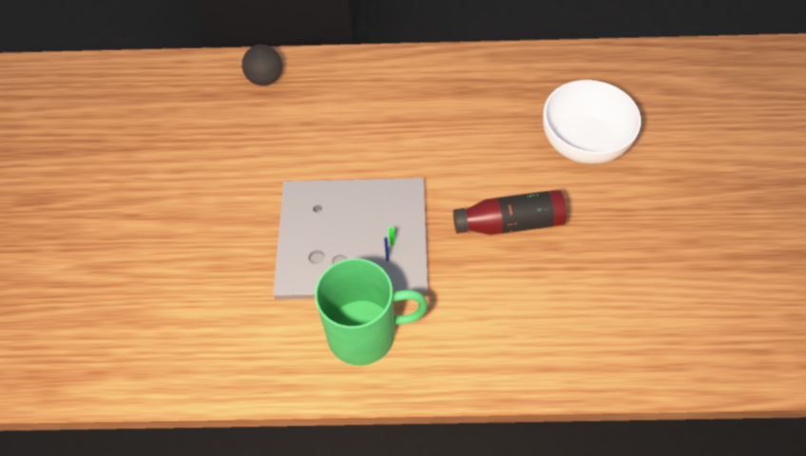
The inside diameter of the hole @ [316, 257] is 2 centimeters.
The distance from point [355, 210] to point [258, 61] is 26 centimeters.
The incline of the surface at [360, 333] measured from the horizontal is 90 degrees.
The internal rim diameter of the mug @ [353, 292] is 8 centimeters.
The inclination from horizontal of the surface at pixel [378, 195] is 0 degrees.
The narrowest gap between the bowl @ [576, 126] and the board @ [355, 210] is 17 centimeters.
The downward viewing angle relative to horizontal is 58 degrees.
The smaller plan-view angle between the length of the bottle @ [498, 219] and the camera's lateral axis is 8 degrees.
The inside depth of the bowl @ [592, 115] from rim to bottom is 4 centimeters.
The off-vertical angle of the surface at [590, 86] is 6 degrees.
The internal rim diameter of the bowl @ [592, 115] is 12 centimeters.
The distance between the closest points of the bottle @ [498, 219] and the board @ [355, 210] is 3 centimeters.
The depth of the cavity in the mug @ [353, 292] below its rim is 10 centimeters.
